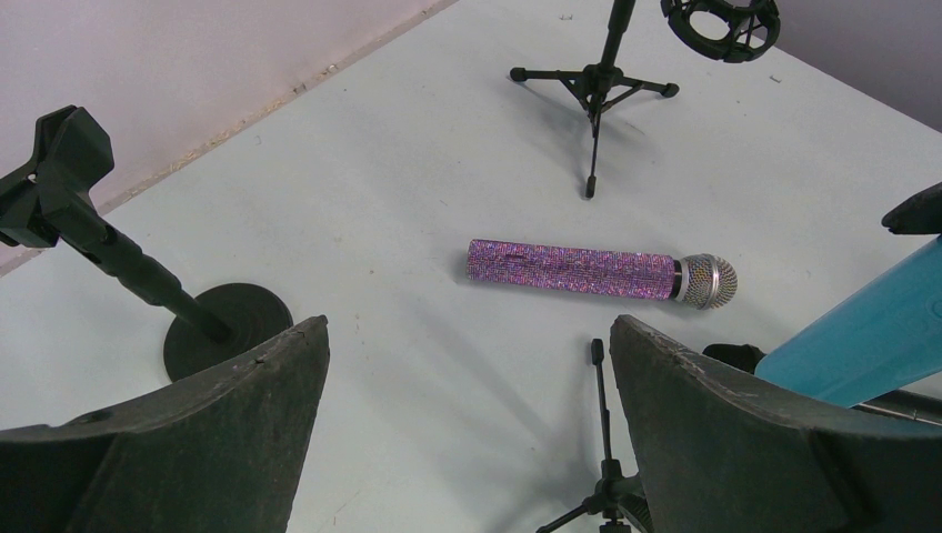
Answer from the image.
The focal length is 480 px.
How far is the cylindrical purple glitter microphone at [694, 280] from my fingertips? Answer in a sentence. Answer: The distance separating the cylindrical purple glitter microphone from the fingertips is 12.7 in.
